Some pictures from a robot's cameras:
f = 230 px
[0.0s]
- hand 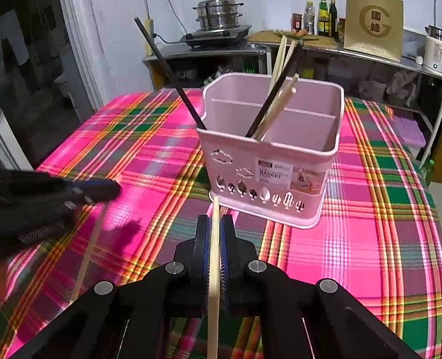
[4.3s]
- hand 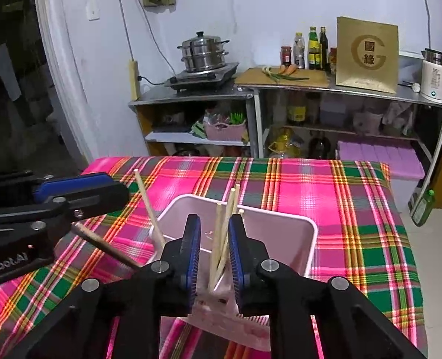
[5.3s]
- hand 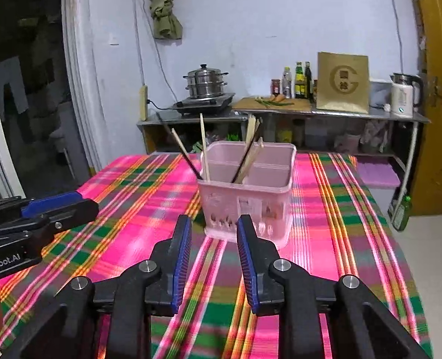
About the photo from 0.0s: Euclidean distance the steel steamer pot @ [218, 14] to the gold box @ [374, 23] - 81.4 centimeters.
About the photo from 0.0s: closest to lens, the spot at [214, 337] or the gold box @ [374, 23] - The spot at [214, 337].
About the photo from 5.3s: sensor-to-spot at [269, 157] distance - 38.3 centimeters.
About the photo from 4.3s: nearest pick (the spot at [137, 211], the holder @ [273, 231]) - The holder @ [273, 231].
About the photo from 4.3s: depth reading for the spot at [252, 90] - 99.4 centimeters.
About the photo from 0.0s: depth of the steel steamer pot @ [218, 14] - 101.6 centimeters.
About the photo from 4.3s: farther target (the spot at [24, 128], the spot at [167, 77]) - The spot at [24, 128].
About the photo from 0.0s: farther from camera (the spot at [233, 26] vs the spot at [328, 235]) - The spot at [233, 26].
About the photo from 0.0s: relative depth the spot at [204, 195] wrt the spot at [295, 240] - 6.8 centimeters.
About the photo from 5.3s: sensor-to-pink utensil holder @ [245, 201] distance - 33.4 centimeters.
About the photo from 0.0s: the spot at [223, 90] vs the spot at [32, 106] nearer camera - The spot at [223, 90].
